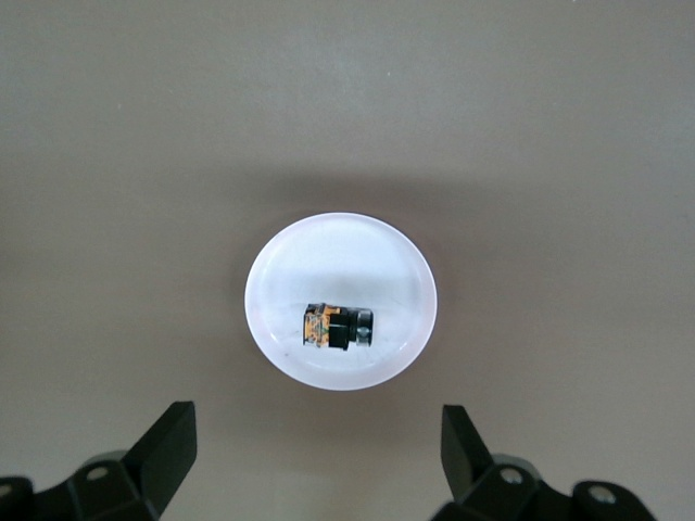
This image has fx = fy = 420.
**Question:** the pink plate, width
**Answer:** I'd put it at 18 cm.

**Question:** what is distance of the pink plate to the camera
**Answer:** Looks like 42 cm.

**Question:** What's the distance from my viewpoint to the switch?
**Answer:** I'd estimate 40 cm.

